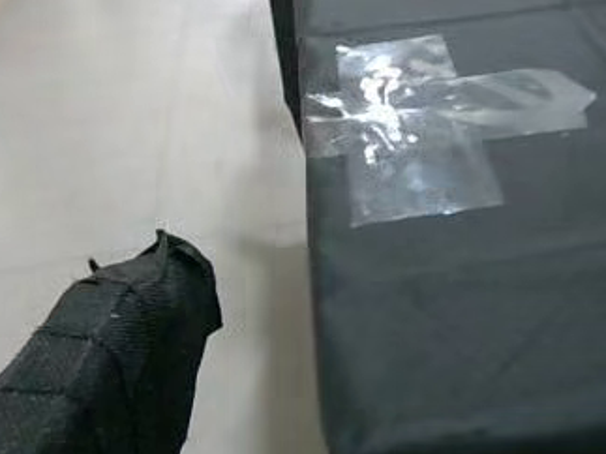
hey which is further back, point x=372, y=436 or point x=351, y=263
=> point x=351, y=263
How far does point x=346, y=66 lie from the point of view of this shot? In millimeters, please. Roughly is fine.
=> 372 mm
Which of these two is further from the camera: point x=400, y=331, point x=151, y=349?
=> point x=400, y=331
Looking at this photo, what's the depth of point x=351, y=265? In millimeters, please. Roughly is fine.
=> 253 mm
